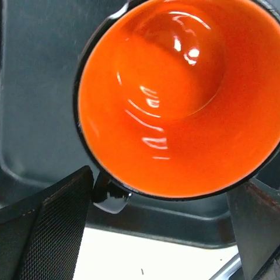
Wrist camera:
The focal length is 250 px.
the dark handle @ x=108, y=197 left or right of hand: left
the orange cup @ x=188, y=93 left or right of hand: right
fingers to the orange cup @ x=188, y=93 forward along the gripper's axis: 3.9 cm
